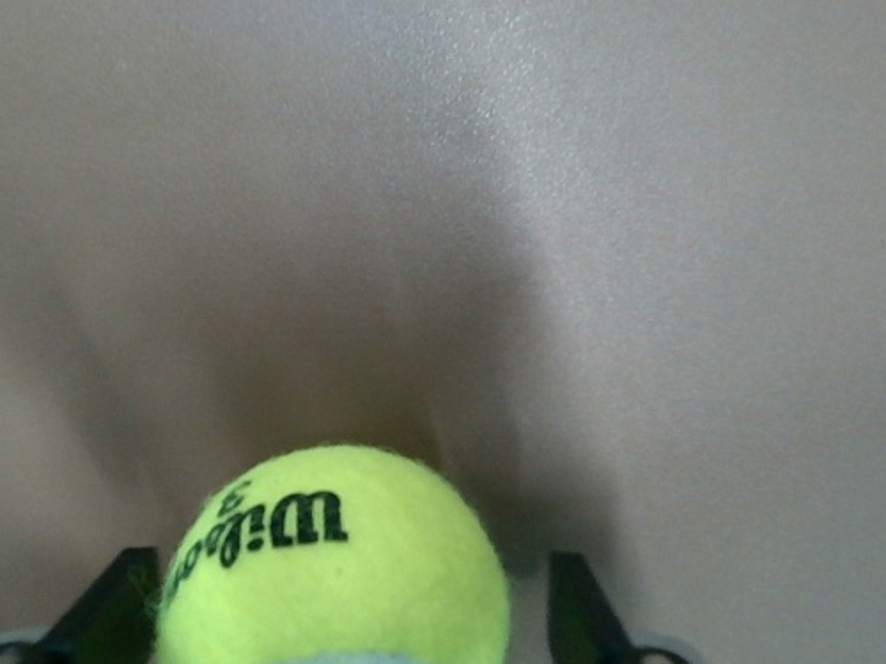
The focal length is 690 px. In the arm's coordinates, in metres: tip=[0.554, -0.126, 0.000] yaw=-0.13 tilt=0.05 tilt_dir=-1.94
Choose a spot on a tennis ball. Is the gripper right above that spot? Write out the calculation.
Tennis ball: at (334, 611)
Going straight down, the gripper lands at: (362, 564)
Error right in the image ≈ -0.001 m
Error up in the image ≈ 0.022 m, ignoring height (the point only appears below the landing spot because of the viewpoint)
Image right, in the arm's axes = (cos(yaw), sin(yaw)) = (cos(-0.13), sin(-0.13)) = (0.992, -0.130)
Image up, in the arm's axes = (-sin(yaw), cos(yaw)) = (0.130, 0.992)
Move = error right * image right + error up * image up = -0.001 * (0.992, -0.130) + 0.022 * (0.130, 0.992) = (0.002, 0.022) m
New position = tip + move = (0.554, -0.126) + (0.002, 0.022) = (0.556, -0.104) m
Length of the move = sqrt(0.002^2 + 0.022^2) = 0.022 m
Lined up (within 0.02 m)? 0.022 >= 0.02, so no
